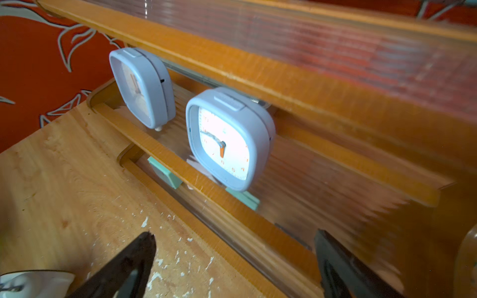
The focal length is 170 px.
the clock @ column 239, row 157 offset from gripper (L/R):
0.5cm right
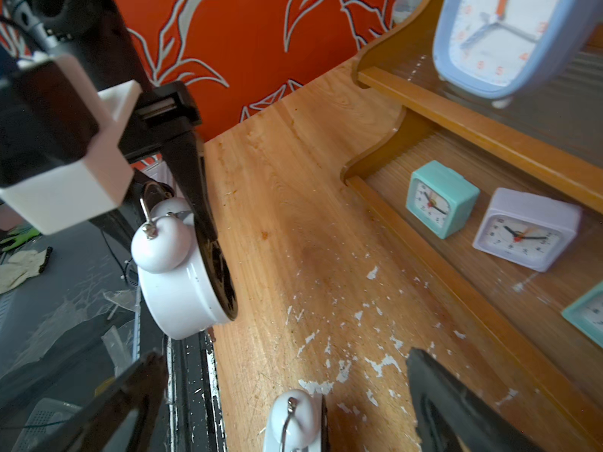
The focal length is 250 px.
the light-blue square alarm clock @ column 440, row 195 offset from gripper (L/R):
16.1cm right
